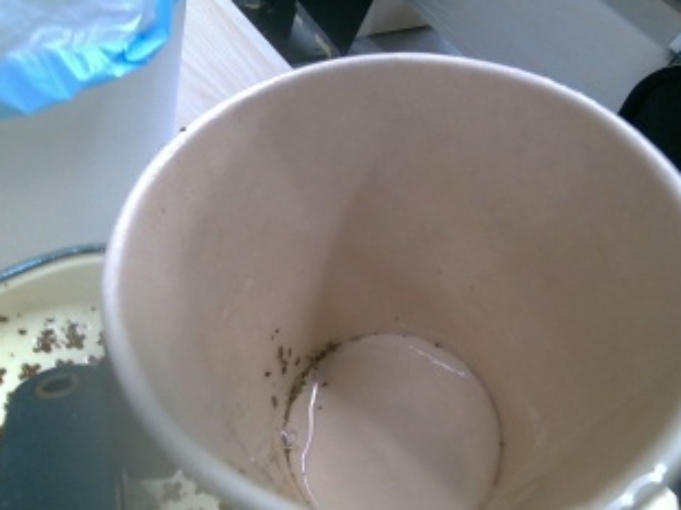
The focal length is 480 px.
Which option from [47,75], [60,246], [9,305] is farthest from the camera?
[60,246]

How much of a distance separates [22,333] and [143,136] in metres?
0.10

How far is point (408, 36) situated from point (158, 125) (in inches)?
79.92

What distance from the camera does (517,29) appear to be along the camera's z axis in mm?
1410

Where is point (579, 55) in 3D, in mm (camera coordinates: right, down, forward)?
(654, -548, 1311)

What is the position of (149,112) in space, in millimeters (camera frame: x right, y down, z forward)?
(-87, -65, 216)

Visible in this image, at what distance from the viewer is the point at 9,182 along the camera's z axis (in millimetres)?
189

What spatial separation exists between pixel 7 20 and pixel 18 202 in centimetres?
9.4

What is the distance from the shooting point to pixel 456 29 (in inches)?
61.74

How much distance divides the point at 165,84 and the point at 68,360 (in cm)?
12.5

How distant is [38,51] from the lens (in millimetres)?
137

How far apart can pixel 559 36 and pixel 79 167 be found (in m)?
1.46

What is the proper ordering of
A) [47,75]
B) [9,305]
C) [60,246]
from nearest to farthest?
1. [47,75]
2. [9,305]
3. [60,246]

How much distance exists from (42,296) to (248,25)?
44.4 centimetres

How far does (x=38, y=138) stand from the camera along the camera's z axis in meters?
0.18

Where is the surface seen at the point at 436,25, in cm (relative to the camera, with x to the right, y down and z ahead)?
(32.7, -78.4, 162.3)

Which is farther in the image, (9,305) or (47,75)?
(9,305)

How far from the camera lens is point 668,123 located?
2.411 ft

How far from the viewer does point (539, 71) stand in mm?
1409

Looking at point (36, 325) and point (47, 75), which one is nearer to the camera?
point (47, 75)

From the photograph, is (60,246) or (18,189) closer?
(18,189)

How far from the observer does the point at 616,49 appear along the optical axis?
4.059ft

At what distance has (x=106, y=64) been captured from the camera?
14.4 cm
